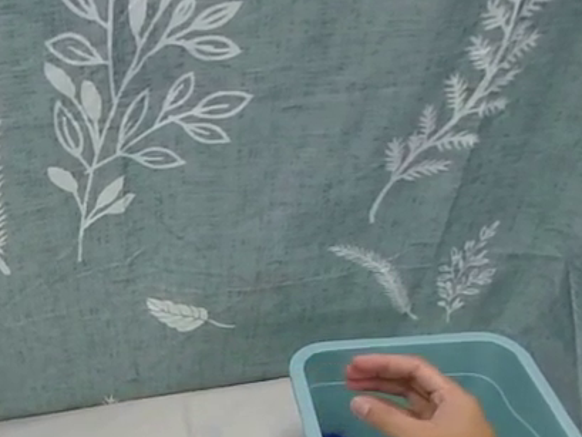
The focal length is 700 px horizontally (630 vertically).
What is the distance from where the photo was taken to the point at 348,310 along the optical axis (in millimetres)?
825

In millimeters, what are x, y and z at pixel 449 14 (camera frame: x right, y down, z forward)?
(122, -176, 625)

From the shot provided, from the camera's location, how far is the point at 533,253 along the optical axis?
0.853 m

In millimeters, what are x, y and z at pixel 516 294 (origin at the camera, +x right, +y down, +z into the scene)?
(267, 106, 897)

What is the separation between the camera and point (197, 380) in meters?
0.821

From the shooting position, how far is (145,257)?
2.231 ft

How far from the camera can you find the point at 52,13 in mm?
504

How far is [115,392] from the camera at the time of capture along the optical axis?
0.798 meters

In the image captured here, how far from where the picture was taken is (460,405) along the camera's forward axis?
0.533 meters

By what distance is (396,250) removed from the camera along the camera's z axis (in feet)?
2.552

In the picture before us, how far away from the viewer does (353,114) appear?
2.126 feet
